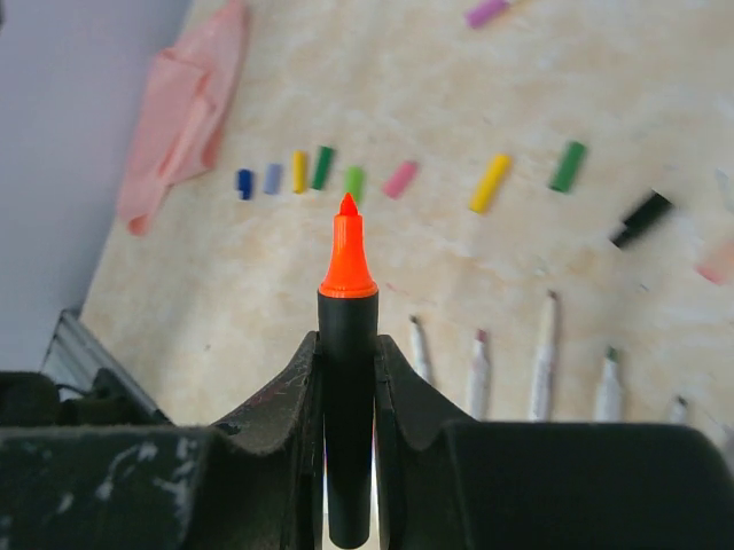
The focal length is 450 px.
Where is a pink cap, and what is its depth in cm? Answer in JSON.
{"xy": [393, 188], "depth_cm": 36.0}
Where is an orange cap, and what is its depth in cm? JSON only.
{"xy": [348, 280], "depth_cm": 11.7}
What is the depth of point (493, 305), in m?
0.295
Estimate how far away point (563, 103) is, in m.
0.295
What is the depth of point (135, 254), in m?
0.627
